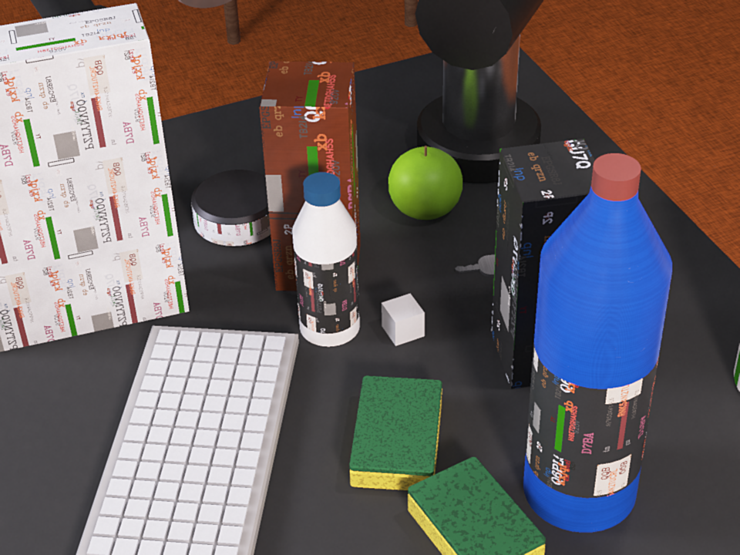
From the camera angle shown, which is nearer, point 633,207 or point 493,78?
point 633,207

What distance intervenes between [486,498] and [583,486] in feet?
0.25

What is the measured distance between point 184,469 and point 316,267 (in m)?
0.20

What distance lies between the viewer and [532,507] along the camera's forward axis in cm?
106.4

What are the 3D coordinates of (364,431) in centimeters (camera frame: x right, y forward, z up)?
(-0.5, 109.6, -12.2)

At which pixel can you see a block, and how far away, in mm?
(403, 319), 1191 mm

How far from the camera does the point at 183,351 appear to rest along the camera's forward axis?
1183 mm

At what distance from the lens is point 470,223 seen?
4.375 ft

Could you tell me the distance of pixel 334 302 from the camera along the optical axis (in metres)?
1.18

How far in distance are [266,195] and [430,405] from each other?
31.0 cm

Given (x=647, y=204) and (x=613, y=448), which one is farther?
(x=647, y=204)

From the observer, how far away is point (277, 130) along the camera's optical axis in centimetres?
114.8

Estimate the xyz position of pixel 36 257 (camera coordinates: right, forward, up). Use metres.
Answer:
(-0.280, 1.159, 0.017)

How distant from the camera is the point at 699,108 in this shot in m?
2.68

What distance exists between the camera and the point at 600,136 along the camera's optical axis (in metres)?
1.44

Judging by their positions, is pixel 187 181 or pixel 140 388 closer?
pixel 140 388

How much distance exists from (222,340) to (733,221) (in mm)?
1452

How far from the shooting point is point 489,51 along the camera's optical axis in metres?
1.28
